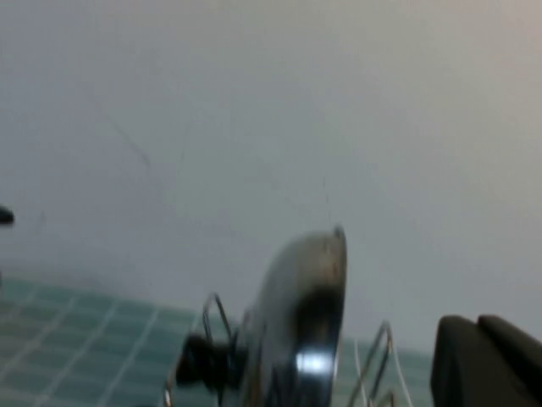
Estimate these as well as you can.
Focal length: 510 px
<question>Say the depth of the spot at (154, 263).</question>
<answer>The camera is 0.654 m from the spot at (154, 263).</answer>
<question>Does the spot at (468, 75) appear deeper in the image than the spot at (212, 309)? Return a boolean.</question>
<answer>False</answer>
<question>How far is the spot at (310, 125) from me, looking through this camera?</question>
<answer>Looks like 0.585 m.</answer>
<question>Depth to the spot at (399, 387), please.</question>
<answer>About 0.614 m.</answer>
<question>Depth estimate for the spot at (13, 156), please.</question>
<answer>Looks like 0.614 m.</answer>
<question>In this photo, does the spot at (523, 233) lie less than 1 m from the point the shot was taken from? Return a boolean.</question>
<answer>True</answer>
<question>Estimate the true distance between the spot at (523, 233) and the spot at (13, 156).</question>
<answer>Estimated: 0.613 m.</answer>
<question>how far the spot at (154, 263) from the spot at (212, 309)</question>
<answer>The distance is about 0.098 m.</answer>
